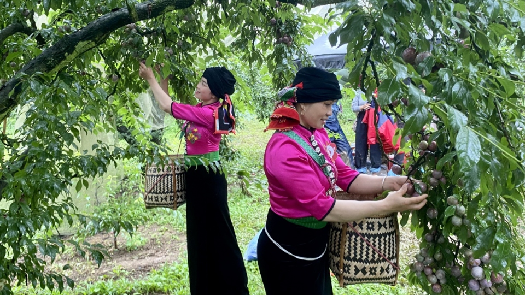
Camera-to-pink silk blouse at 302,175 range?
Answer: 2.64 m
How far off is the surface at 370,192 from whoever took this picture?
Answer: 2.92 m
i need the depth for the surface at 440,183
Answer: 2.38 m
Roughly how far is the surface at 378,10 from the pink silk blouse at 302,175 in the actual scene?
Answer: 0.94 m
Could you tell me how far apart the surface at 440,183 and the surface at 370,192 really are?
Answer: 0.58 m
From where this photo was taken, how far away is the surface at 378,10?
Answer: 2.02 m
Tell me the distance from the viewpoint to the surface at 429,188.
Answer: 2.44 m
